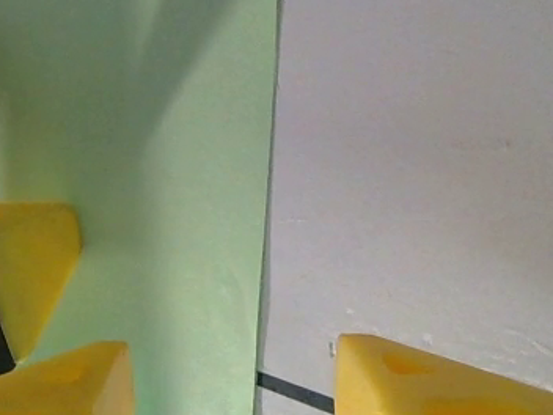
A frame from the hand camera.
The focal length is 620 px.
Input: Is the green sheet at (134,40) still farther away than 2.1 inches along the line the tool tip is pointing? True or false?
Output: True
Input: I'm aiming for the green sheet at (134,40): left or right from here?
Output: Left
